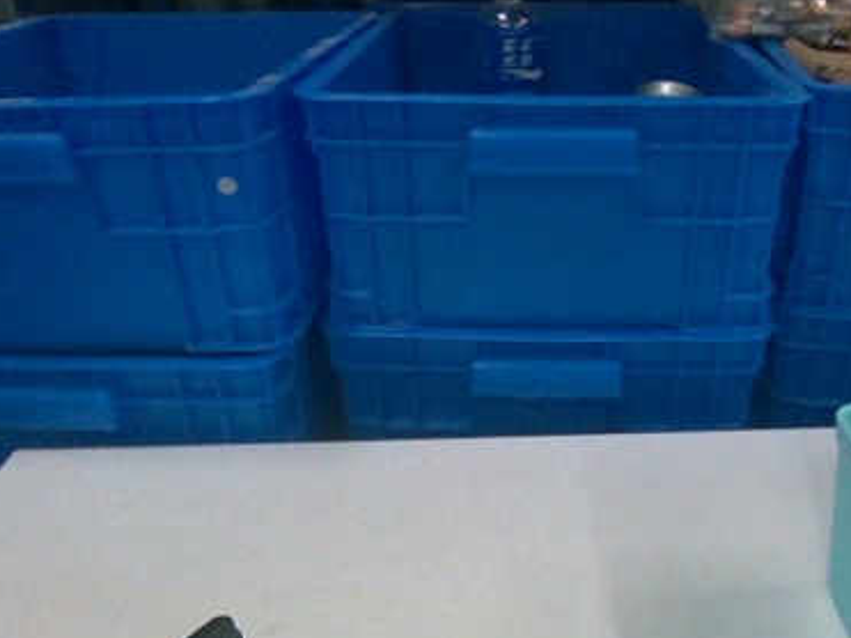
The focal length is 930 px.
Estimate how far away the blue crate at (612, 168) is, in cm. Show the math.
Physical size ≈ 29.0 cm
Edges: (322, 168), (783, 168)
Apparent size = 783 − 322 = 461 px
Depth = focal length × physical size ÷ apparent size = 930 × 29.0 ÷ 461 = 58.5 cm
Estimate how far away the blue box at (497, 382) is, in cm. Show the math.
Physical size ≈ 29.1 cm
Edges: (340, 382), (750, 384)
Apparent size = √((750 − 340)² + (384 − 382)²) = 410 px
Depth = focal length × physical size ÷ apparent size = 930 × 29.1 ÷ 410 = 66.0 cm
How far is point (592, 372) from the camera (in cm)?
63.5
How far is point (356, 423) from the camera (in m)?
0.679
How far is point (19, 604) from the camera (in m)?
0.473
